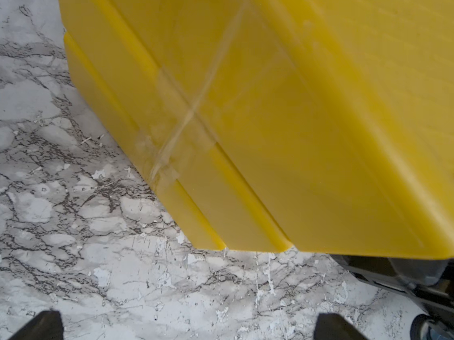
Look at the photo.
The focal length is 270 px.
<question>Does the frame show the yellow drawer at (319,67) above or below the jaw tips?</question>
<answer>Above.</answer>
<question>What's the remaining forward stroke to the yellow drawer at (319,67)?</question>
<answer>Approx. 0.019 meters.</answer>
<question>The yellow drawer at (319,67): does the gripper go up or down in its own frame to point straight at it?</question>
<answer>Up.</answer>
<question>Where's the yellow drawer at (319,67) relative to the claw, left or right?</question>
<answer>Right.</answer>
